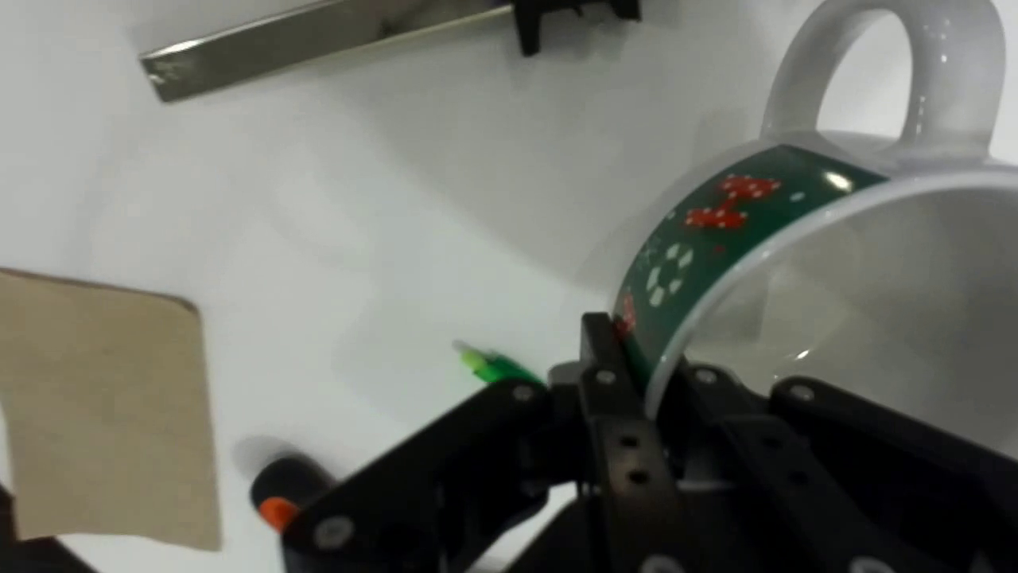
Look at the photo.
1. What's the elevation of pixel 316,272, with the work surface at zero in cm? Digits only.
0.0
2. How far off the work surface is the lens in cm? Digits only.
22.0
